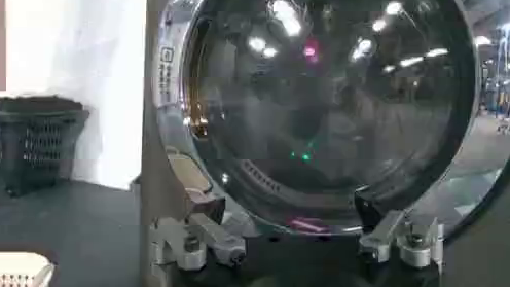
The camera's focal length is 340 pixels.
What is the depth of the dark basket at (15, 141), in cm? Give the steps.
Actual size ≈ 44.2 cm
Edges: (13, 196), (21, 96)
Size in pixels = sqrt((21 - 13)^2 + (196 - 96)^2) = 100 px
Depth = focal length * actual size / size in pixels = 340 * 44.2 / 100 = 150.3 cm
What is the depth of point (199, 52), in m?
0.573
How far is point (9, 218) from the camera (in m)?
1.313
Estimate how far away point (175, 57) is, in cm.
55.6
